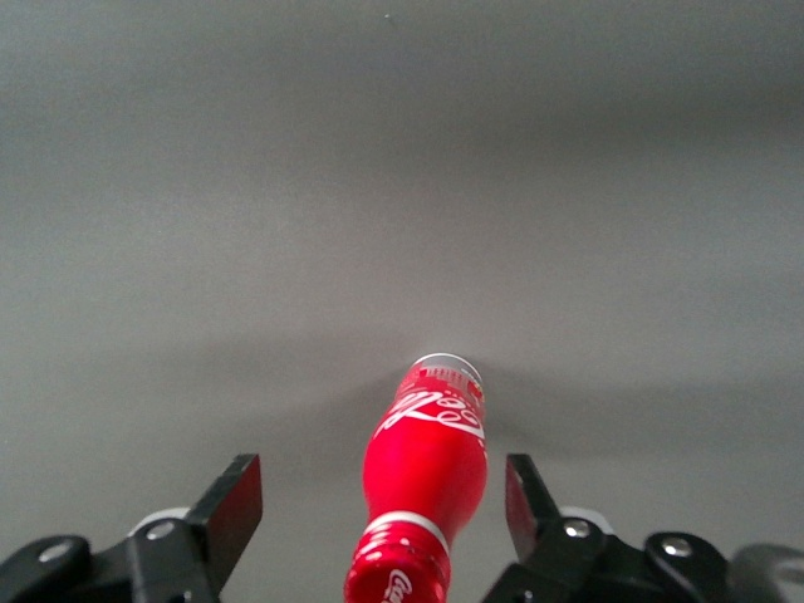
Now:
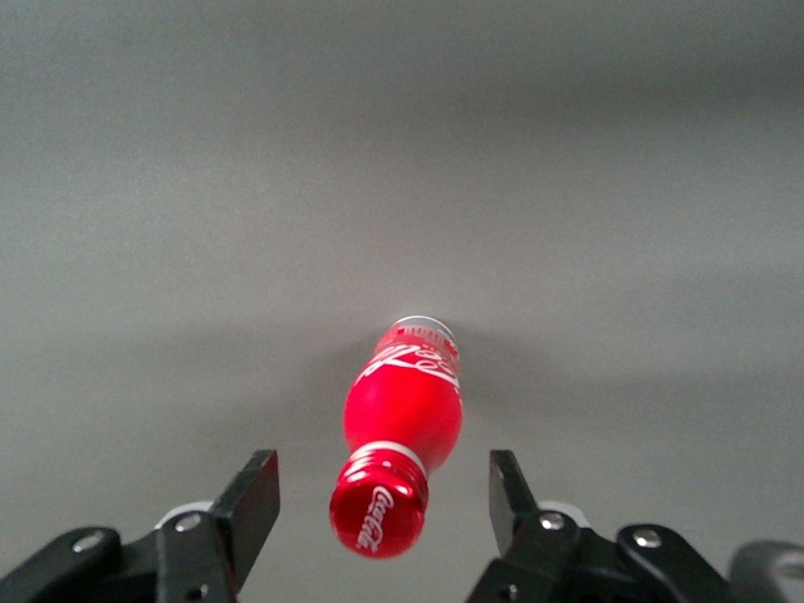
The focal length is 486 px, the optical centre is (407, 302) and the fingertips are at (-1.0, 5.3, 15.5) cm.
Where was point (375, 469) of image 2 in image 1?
[393, 548]
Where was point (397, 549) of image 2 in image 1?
out of view
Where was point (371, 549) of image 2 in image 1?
out of view
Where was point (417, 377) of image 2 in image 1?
[439, 432]
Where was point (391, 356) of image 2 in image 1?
[412, 406]
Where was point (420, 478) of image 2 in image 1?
[440, 553]
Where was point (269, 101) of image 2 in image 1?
[288, 138]
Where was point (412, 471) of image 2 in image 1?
[432, 548]
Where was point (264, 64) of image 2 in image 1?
[282, 102]
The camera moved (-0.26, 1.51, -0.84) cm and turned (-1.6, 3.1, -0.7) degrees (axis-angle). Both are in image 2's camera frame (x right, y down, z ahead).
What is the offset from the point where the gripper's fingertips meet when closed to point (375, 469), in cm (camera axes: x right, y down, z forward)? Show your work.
In image 1: (393, 548)
Lens distortion: small
With the camera's turn undone = (393, 548) rotated by (1.6, -3.1, 0.7) degrees = (364, 532)
Parallax in y = 532 − 469 = 63 px
Pixels from centre = 532 − 302 = 230 px
Depth = (focal length × move down − pixels from centre × move ahead) ÷ parallax = (486 × 1.51 − 230 × (-0.84)) ÷ 63 = (733.86 − (-193.2)) ÷ 63 = 927.06 ÷ 63 = 14.7 cm
Right of the camera = (x − centre x) × depth ÷ focal length = (375 − 407) × 14.7 ÷ 486 = -1.0 cm
Down from the camera = (y − centre y) × depth ÷ focal length = (469 − 302) × 14.7 ÷ 486 = 5.1 cm
From the fingertips = (right, down, depth) − fingertips = (-1.0, 5.1, 14.7) − (-1.0, 5.3, 15.5) = (0.0, -0.2, -0.8) cm
If I closed now, would that point be between the fingertips? yes
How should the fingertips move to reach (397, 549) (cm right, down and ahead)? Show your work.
In image 1: out of view, so can't triangulate
Depth by eye ≈ 14.3 cm
Right of the camera = (x − centre x) × depth ÷ focal length = (397 − 407) × 14.3 ÷ 486 = -0.3 cm
Down from the camera = (y − centre y) × depth ÷ focal length = (549 − 302) × 14.3 ÷ 486 = 7.3 cm
From the fingertips = (right, down, depth) − fingertips = (-0.3, 7.3, 14.3) − (-1.0, 5.3, 15.5) = (0.7, 2.0, -1.2) cm
If I closed now, would that point be between the fingertips? no
